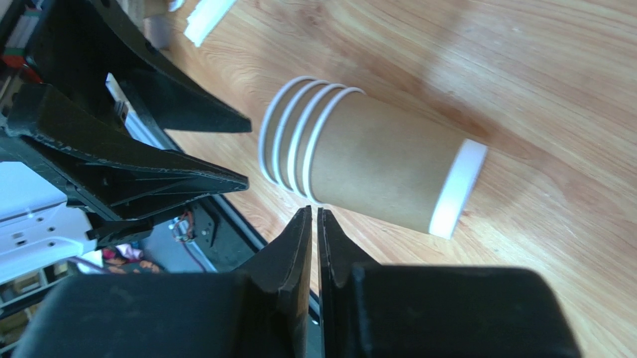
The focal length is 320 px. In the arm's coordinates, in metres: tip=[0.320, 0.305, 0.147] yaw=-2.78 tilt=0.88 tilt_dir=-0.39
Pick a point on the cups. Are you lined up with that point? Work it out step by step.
Cups: pixel (373, 160)
Spot straight below the gripper: (374, 184)
Error right in the picture ≈ -0.002 m
Error up in the picture ≈ 0.014 m
Picture right, in the arm's axes = (cos(yaw), sin(yaw)) = (cos(-2.78), sin(-2.78)) = (-0.935, -0.354)
Picture up, in the arm's axes = (-sin(yaw), cos(yaw)) = (0.354, -0.935)
Move = error right × picture right + error up × picture up = -0.002 × (-0.935, -0.354) + 0.014 × (0.354, -0.935) = (0.007, -0.012) m
Goal = tip + move = (0.320, 0.305) + (0.007, -0.012) = (0.327, 0.293) m
Distance to move = √(0.007² + (-0.012)²) = 0.014 m
Lined up (within 0.02 m)? 0.014 < 0.02, so yes
